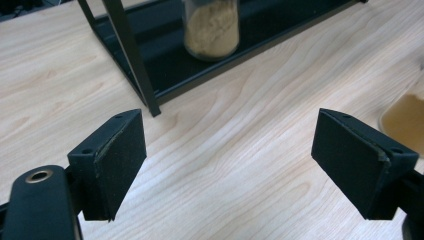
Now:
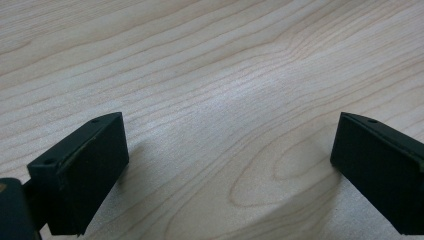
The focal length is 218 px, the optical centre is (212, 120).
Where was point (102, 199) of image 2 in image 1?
on the gripper
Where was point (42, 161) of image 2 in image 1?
on the gripper
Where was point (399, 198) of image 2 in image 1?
on the gripper
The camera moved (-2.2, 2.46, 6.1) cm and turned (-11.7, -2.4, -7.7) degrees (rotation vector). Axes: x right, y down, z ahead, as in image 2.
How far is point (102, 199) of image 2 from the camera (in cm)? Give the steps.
Match in image 1: it moves with the camera, so can't triangulate
Estimated depth ≈ 7.4 cm
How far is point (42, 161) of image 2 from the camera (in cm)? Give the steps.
Match in image 1: it moves with the camera, so can't triangulate
Estimated depth ≈ 5.7 cm
